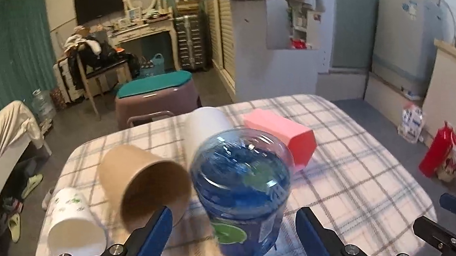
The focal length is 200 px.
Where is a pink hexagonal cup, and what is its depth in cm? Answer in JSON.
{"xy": [283, 132], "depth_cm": 23.2}
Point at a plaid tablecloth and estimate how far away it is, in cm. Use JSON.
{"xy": [355, 181], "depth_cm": 24.0}
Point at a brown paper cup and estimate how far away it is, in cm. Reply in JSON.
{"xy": [142, 181], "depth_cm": 24.5}
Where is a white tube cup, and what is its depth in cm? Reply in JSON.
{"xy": [205, 126], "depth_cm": 23.7}
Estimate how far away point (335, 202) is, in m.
0.219
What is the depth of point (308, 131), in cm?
22.9
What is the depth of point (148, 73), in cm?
162.1
